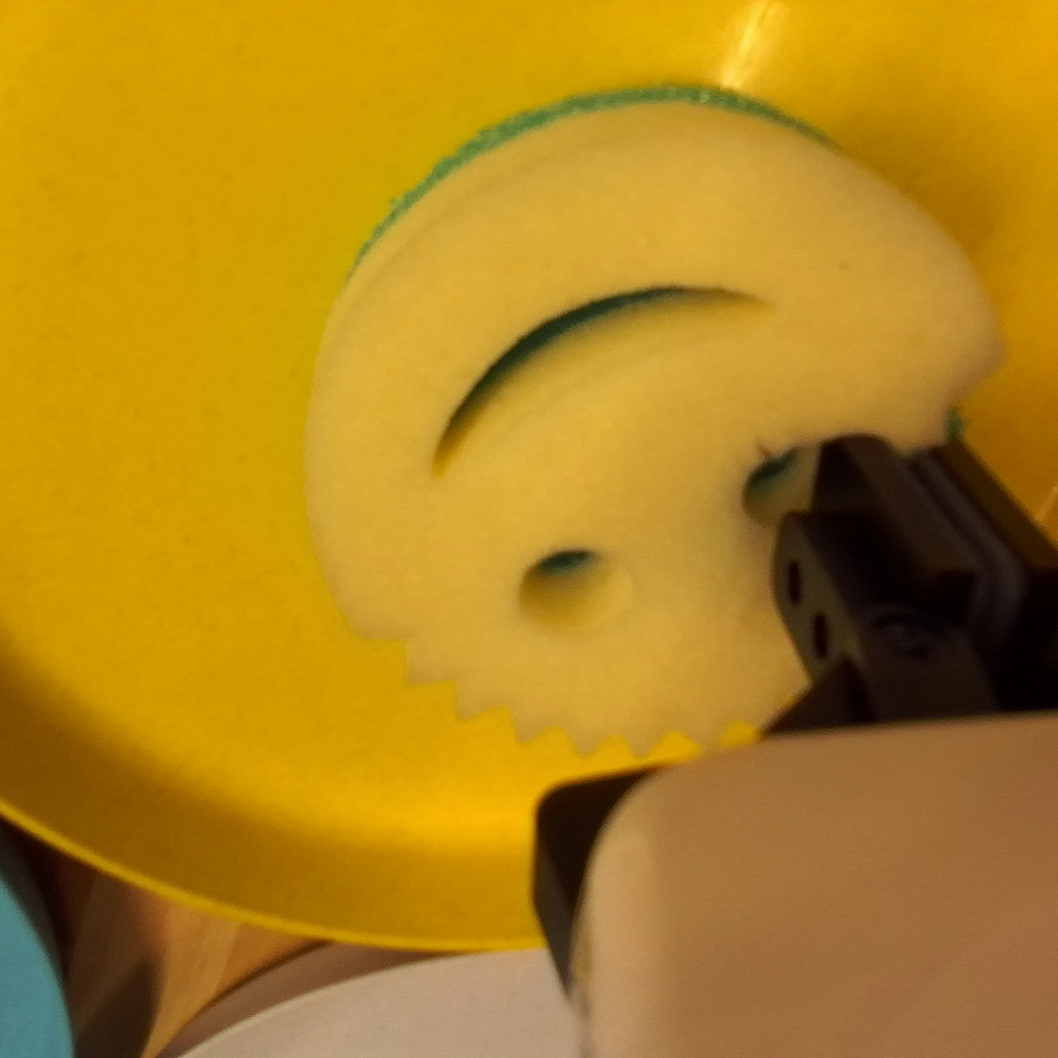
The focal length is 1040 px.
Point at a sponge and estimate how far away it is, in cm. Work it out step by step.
Position in the image: (654, 299)
Endpoints: (453, 681), (793, 120)
Apparent size = √((793 - 453)² + (681 - 120)²) = 656 px
Physical size ≈ 9.5 cm
Distance from the camera = focal length · physical size / apparent size = 1040 · 9.5 / 656 = 15.1 cm
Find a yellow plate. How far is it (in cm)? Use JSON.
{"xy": [8, 211], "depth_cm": 16.3}
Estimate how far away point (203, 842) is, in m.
0.213
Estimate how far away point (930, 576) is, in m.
0.117
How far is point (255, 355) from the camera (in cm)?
17.6
